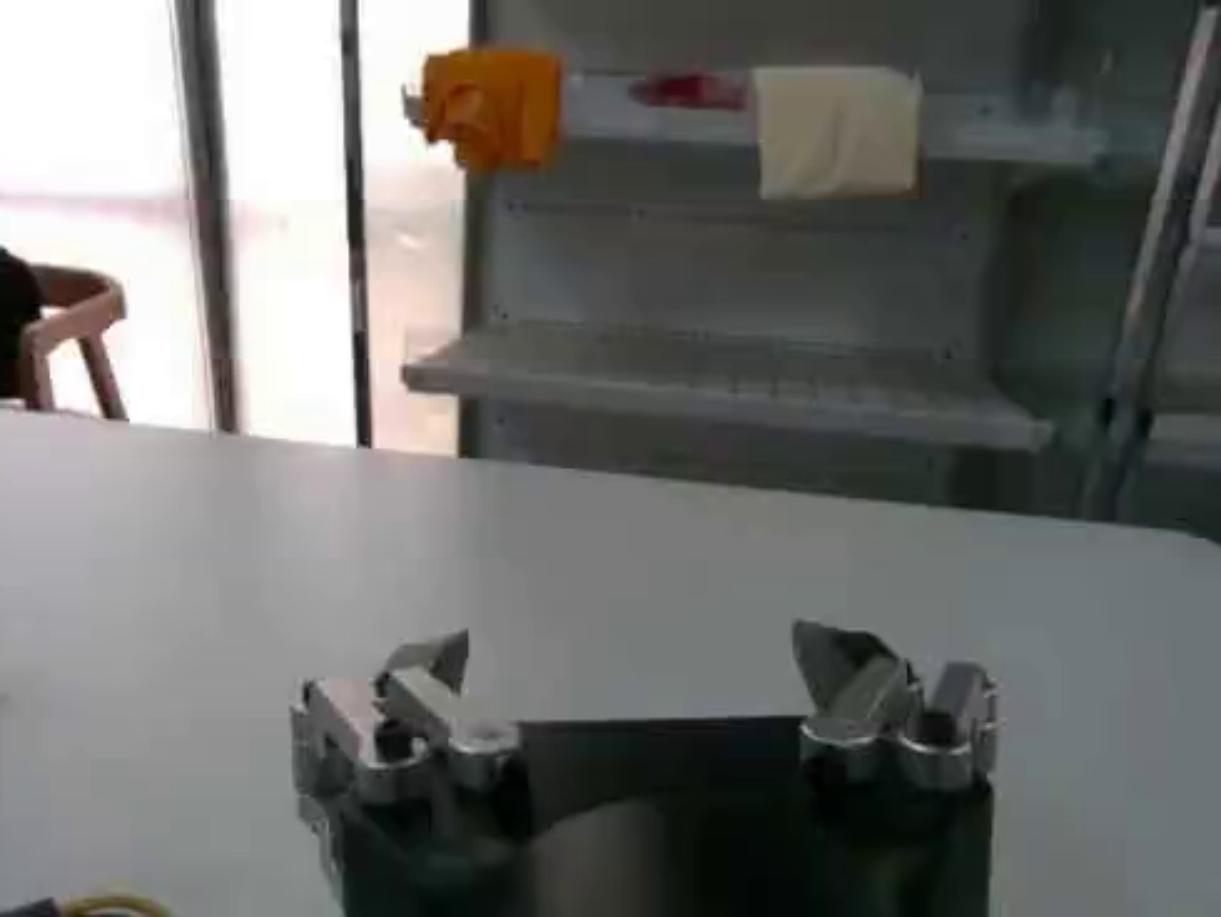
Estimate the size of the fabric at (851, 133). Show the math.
True size: about 19.4 cm
Opposite edges: (758, 133), (918, 133)
Apparent size = 918 - 758 = 160 px
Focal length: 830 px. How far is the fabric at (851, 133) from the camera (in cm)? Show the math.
Distance from the camera = focal length * true size / apparent size = 830 * 19.4 / 160 = 100.6 cm
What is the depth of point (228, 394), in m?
1.953
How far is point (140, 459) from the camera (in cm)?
60.8
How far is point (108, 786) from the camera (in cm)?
29.2
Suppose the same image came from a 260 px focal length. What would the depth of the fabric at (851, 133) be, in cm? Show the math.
Distance from the camera = focal length * true size / apparent size = 260 * 19.4 / 160 = 31.5 cm
